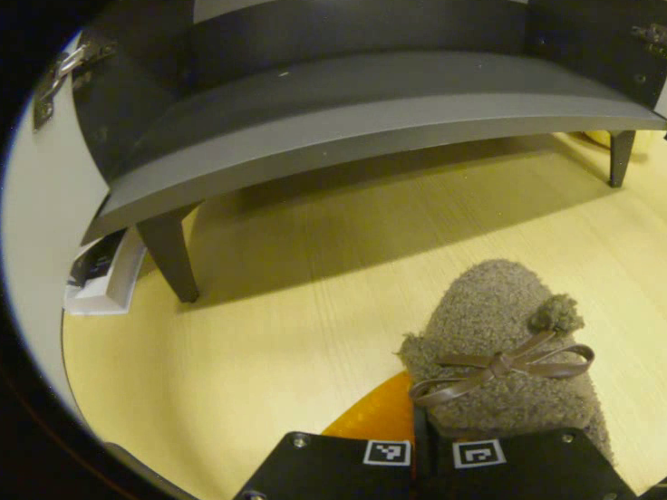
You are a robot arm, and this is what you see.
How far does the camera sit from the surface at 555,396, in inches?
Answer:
Roughly 2.7 inches.
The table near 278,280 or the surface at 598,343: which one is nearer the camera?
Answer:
The surface at 598,343 is nearer the lens.
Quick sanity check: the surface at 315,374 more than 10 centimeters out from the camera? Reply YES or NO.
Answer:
YES.
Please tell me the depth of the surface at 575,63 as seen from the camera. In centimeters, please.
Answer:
It's roughly 18.4 centimeters from the lens.
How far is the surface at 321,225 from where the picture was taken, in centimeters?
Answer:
Roughly 25.7 centimeters from the viewpoint.
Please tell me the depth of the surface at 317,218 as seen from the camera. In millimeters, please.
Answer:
263 millimeters, roughly.
